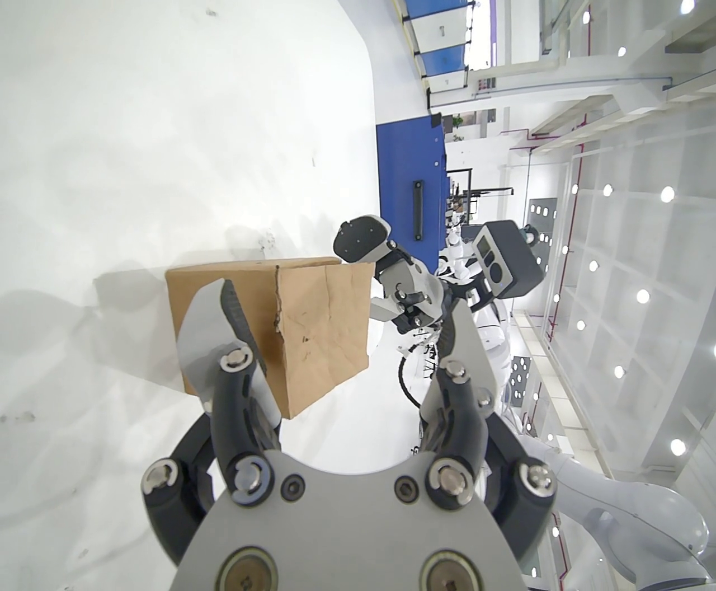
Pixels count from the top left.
What's the depth of point column 166, row 500 in this frame, in feet? Answer: 0.2 ft
what depth is point column 606, row 107 at
Answer in feet. Answer: 15.3 ft
Compute the depth of point column 455, row 294 in camera coordinates. Answer in feet. Answer: 1.0 ft
How far off is point column 442, row 39 from whoever took this picture, in feet? Answer: 13.2 ft
how far point column 606, row 107 from point column 480, row 66
Answer in feet. Answer: 8.6 ft
Can you measure point column 524, row 73 to point column 455, row 294, in feet? Answer: 21.5 ft
